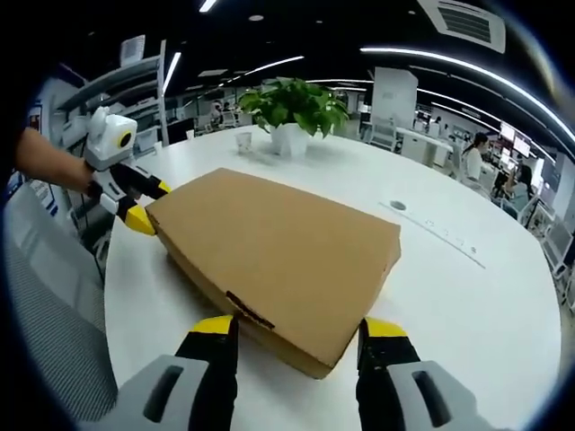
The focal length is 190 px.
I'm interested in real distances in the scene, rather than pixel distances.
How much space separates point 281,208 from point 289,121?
51.3 centimetres

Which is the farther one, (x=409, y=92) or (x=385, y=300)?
(x=409, y=92)

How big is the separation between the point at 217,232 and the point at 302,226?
76 millimetres

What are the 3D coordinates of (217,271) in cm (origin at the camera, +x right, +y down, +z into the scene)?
(-5.7, 3.0, 12.5)

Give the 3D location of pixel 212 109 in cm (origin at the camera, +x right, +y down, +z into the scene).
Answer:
(-282.1, -402.1, 493.0)

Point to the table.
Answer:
[467,296]

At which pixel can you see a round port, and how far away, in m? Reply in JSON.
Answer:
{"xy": [399, 205], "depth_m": 0.403}

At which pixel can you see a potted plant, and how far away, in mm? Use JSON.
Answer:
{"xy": [292, 108], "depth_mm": 524}

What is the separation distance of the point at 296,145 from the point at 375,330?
669mm

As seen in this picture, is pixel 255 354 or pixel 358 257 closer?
pixel 358 257

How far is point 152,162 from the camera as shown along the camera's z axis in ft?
2.527

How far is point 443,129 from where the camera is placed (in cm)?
387.3

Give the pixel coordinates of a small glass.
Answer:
[243, 141]

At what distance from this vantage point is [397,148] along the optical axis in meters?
2.565

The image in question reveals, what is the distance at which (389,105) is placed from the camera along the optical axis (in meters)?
3.828

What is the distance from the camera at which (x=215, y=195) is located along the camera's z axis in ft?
0.712

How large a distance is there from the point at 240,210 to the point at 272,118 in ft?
1.441

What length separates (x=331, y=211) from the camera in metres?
0.183

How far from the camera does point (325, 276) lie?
0.122m

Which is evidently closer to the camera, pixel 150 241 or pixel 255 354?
pixel 255 354

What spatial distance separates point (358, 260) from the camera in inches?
5.22
